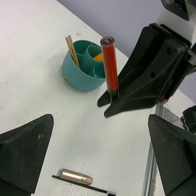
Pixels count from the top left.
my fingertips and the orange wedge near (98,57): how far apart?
Approximately 35.9 centimeters.

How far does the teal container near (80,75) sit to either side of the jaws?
Left by 6.7 centimeters.

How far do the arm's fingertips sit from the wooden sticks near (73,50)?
Approximately 34.0 centimeters.

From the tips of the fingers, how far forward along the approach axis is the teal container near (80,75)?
Approximately 25.4 centimeters.

